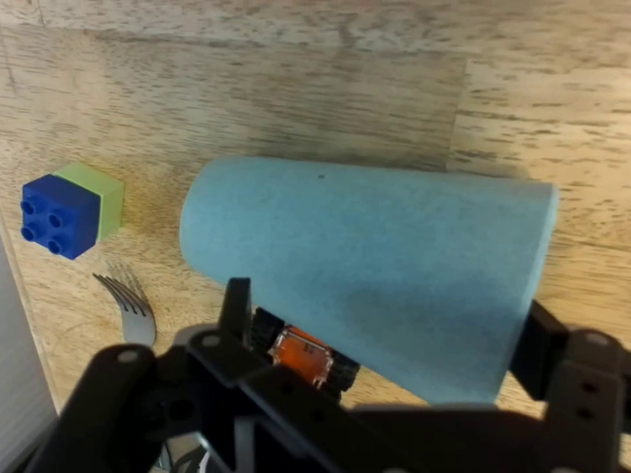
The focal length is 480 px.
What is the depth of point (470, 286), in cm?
13.0
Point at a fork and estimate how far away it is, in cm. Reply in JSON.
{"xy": [138, 321], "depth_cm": 30.6}
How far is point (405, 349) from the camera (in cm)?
14.3
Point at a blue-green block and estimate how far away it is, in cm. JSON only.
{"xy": [64, 214], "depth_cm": 23.5}
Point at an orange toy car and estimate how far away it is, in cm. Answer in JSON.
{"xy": [303, 358], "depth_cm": 21.7}
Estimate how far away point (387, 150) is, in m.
0.20
